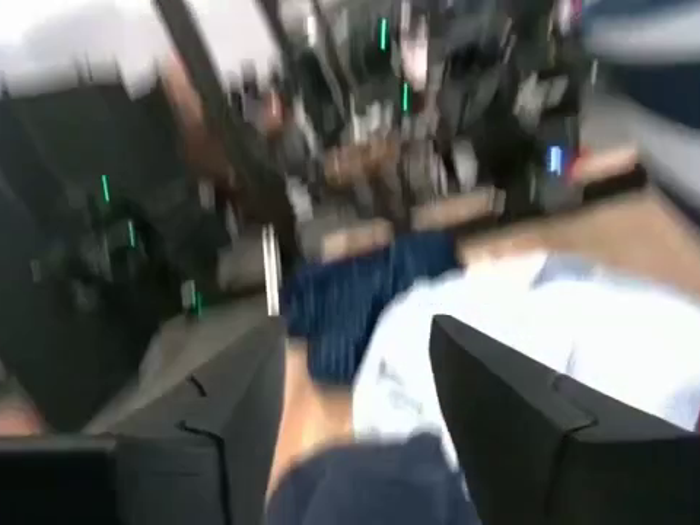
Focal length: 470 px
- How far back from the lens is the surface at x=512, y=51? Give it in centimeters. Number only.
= 47.4
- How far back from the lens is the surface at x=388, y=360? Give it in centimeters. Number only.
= 40.4
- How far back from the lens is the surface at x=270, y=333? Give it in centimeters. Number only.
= 9.3
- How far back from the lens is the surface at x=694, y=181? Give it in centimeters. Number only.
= 39.5
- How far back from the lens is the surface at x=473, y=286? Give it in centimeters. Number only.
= 39.4
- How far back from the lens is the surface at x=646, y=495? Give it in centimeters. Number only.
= 5.0
